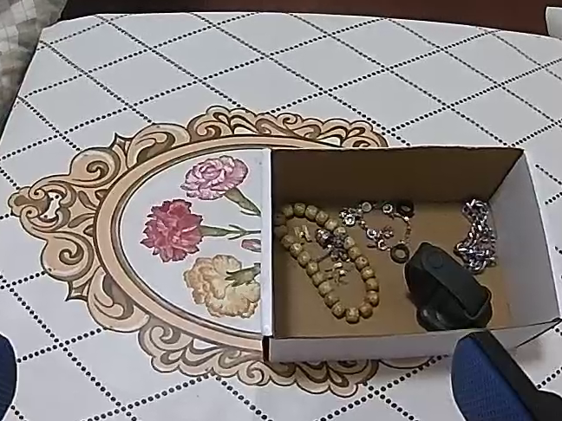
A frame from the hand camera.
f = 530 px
Query: I'm wondering whether the jewelry at (324,269) is less wide than 27 millimetres.
Result: no
Query: I'm curious how long the jewelry at (324,269) is.
Result: 98 millimetres
Query: what depth is the jewelry at (324,269) at
Result: 360 millimetres
Query: I'd like the distance from the camera to the small cardboard box at (335,179).
Result: 357 millimetres
